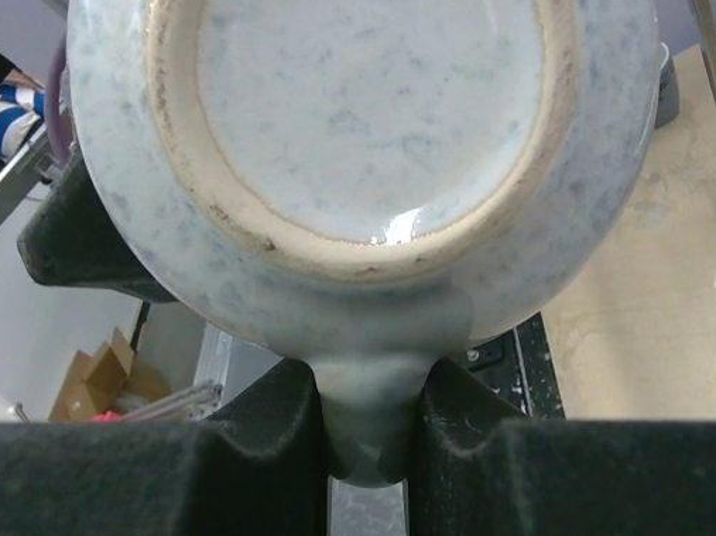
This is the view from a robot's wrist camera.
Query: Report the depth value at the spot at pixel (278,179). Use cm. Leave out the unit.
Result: 8.3
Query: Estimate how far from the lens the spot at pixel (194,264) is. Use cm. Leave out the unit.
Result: 9.1
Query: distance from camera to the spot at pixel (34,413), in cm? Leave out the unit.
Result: 237.3
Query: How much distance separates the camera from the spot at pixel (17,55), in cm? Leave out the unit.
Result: 90.0
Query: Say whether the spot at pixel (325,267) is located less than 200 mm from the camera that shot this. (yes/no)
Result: Yes
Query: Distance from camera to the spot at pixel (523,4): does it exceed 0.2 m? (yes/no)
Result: No
